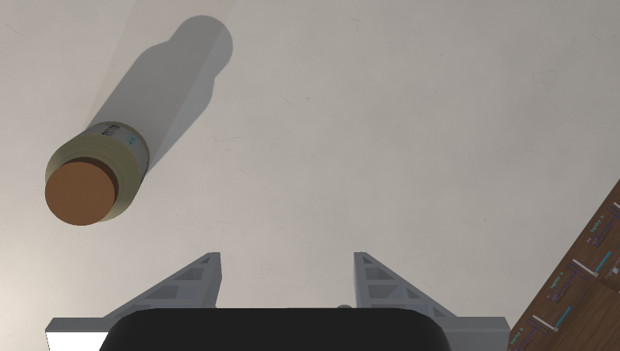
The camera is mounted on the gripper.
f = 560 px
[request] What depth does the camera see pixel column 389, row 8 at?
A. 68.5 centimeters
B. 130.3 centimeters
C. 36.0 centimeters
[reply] C. 36.0 centimeters
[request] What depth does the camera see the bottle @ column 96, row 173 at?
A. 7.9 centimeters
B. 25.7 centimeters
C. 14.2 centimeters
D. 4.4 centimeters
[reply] B. 25.7 centimeters
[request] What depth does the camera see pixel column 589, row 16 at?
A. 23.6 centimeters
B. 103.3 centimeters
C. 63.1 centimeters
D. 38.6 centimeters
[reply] D. 38.6 centimeters
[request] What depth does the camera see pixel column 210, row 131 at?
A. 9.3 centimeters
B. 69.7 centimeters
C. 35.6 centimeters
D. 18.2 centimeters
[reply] C. 35.6 centimeters
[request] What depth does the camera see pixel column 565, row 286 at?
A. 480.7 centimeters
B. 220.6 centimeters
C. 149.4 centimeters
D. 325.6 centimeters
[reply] C. 149.4 centimeters
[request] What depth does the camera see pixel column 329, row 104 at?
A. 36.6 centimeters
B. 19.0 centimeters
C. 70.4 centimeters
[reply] A. 36.6 centimeters
